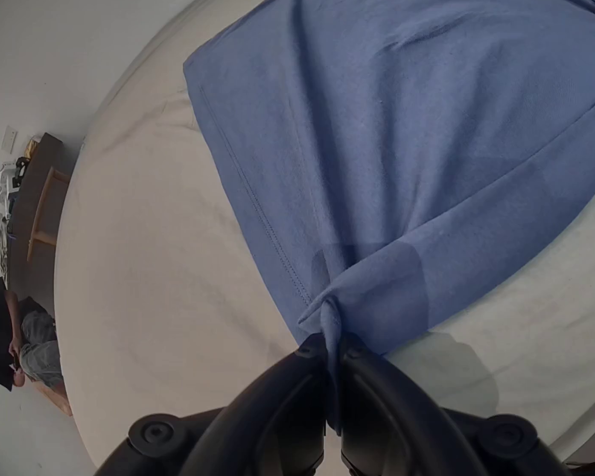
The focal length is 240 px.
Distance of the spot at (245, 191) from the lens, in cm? 16
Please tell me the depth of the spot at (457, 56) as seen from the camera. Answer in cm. 11
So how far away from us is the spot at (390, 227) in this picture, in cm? 11
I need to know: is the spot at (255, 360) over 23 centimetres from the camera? No.
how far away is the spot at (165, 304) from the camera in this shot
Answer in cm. 18
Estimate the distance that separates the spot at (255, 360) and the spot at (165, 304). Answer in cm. 10
